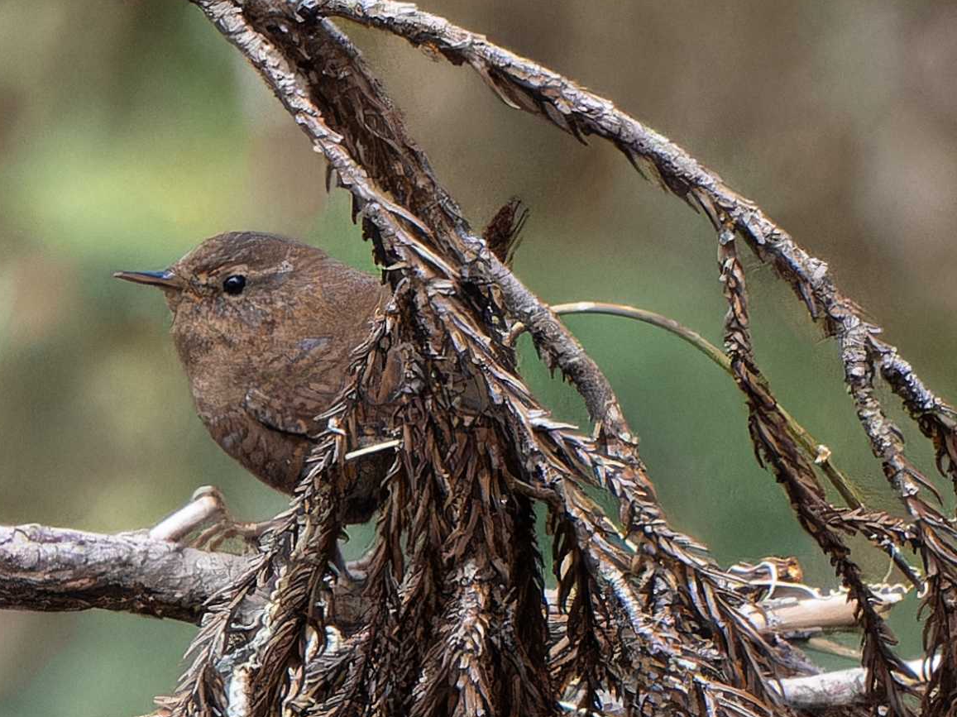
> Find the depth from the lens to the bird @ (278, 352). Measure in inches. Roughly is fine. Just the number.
22
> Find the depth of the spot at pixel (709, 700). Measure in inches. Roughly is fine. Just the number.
14
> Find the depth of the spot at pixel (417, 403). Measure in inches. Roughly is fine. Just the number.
15
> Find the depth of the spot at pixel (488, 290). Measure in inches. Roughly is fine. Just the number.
15
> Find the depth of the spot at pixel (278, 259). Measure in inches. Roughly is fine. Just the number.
23
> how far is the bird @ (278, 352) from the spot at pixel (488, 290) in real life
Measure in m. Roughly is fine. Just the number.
0.19
